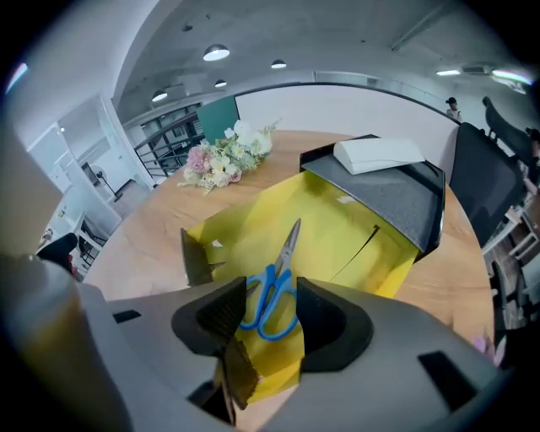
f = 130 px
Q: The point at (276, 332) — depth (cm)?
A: 10.4
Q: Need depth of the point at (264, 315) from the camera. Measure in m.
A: 0.111
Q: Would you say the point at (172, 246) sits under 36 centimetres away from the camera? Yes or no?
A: yes
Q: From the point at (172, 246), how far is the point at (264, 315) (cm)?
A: 19.4
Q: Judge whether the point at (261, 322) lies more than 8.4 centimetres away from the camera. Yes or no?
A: yes
